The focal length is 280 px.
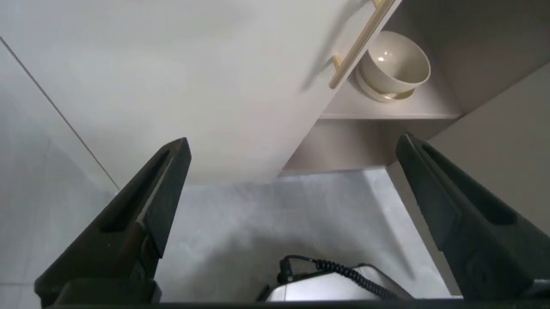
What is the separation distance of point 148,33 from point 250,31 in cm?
9.6

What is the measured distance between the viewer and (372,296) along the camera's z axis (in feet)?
1.926

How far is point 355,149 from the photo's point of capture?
2.787 ft

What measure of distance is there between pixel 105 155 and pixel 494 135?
74.5 cm

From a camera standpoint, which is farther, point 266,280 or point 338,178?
point 338,178

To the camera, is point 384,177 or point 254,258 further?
point 384,177

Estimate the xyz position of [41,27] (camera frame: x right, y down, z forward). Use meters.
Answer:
(-0.193, -0.107, 0.232)

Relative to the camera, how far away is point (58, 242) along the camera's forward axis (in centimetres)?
42.3

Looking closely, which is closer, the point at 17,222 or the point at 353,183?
the point at 17,222

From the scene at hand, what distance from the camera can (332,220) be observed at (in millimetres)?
879

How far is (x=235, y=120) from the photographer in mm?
438

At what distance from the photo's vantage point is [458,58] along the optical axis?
641mm

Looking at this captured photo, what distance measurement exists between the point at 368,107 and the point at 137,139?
430mm

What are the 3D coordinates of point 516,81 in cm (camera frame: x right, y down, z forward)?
(46.3, -14.3, 53.0)

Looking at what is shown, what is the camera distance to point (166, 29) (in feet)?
0.846

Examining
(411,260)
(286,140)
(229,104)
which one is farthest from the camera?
(411,260)

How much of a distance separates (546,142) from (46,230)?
2.735ft

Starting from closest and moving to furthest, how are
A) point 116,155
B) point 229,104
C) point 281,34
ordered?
1. point 281,34
2. point 229,104
3. point 116,155

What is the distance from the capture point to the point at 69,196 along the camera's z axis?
45.4 centimetres

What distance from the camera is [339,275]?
0.581m

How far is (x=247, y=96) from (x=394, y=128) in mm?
601

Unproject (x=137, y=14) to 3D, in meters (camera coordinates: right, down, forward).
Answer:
(-0.116, -0.121, 0.238)

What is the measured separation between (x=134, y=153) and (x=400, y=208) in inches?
33.73
